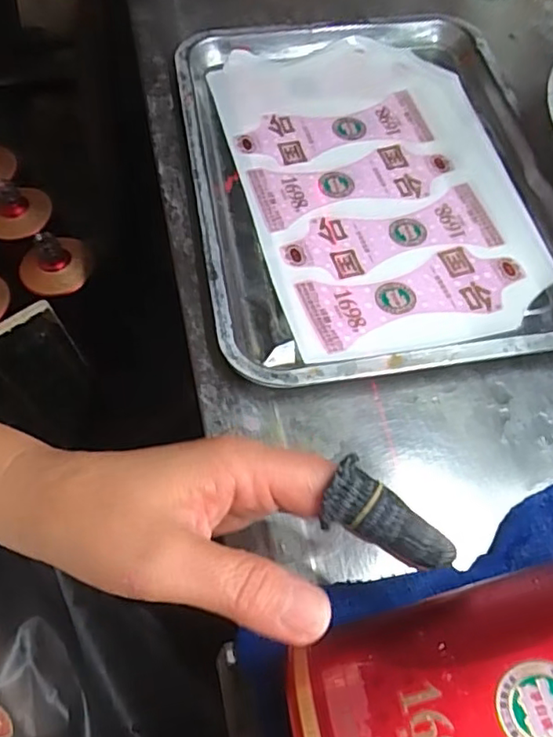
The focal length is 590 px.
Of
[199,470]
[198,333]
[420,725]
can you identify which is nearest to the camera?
[420,725]

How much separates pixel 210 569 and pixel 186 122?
373mm

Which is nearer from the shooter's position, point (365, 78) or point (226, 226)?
point (226, 226)

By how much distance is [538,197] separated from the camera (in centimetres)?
43.6

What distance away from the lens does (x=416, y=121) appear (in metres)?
0.489

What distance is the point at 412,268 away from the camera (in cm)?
40.9

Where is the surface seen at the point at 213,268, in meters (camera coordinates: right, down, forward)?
(-0.039, -0.061, 0.382)

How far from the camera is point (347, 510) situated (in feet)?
0.678

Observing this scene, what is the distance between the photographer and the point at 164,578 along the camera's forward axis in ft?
0.593

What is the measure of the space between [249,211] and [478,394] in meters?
0.207

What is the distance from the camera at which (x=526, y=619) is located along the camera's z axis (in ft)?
0.595

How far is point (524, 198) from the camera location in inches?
17.31

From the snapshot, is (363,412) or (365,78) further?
(365,78)

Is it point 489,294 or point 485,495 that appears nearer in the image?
point 485,495

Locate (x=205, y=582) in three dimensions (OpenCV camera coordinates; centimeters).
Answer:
(-2.2, 6.7, 18.0)

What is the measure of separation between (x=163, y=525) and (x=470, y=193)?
36.1 centimetres

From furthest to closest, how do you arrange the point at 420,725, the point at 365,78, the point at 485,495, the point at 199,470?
the point at 365,78 > the point at 485,495 > the point at 199,470 > the point at 420,725

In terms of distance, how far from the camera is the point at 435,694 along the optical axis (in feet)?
0.553

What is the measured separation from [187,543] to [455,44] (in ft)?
1.671

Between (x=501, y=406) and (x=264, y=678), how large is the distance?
21.2 centimetres

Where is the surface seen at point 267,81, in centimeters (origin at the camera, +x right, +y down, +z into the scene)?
(-0.7, -23.8, 52.5)

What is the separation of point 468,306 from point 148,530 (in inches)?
10.94

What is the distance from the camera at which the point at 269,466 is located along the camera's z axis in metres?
0.210
